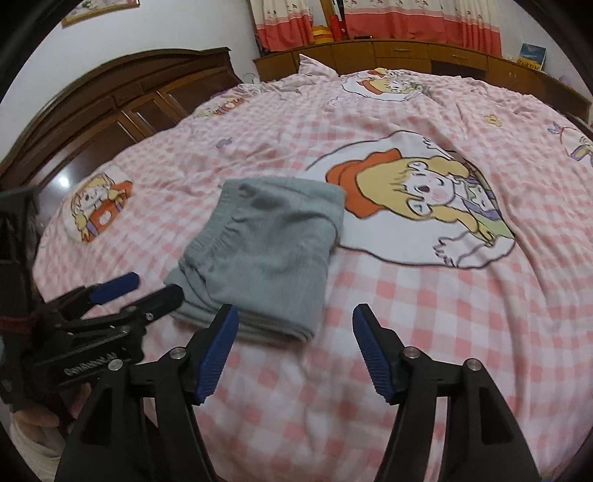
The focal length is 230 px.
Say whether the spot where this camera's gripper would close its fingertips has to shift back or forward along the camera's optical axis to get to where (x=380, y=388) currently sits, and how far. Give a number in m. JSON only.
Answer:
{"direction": "back", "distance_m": 0.056}

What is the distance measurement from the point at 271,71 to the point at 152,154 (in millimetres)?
1887

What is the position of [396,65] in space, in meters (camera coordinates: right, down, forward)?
(0.873, -1.618, 1.367)

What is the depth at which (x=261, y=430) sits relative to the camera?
0.14 meters

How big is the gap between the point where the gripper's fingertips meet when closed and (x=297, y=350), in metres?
0.06

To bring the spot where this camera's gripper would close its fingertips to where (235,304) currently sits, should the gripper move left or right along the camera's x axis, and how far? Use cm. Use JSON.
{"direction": "left", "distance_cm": 4.9}

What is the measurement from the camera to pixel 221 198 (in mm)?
247

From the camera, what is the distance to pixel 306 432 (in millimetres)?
132

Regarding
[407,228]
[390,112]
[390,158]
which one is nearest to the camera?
[407,228]

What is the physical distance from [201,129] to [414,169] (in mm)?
634

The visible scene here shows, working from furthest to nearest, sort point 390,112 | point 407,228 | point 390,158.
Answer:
1. point 390,112
2. point 390,158
3. point 407,228

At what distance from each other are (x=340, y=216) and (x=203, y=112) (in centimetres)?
80.5

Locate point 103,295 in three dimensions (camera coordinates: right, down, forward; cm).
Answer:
(-17.9, 4.2, 15.2)

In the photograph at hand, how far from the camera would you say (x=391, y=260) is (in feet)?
0.64

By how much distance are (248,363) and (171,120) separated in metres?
1.21

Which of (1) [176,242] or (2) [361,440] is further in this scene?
(1) [176,242]

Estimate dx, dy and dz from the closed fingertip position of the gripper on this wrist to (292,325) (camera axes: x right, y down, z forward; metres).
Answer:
(-0.004, 0.014, 0.017)

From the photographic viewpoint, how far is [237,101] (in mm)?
697

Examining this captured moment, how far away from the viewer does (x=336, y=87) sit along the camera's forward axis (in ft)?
2.05

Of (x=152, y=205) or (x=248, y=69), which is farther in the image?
(x=248, y=69)

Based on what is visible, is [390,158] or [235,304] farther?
[390,158]

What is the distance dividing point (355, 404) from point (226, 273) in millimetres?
152

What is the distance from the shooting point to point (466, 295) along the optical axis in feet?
0.51

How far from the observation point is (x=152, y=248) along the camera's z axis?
30.4 centimetres

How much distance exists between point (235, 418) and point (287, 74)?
7.957 feet

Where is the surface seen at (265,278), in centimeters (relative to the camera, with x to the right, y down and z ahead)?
(-2.5, 2.3, 18.3)

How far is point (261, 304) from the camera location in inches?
6.28
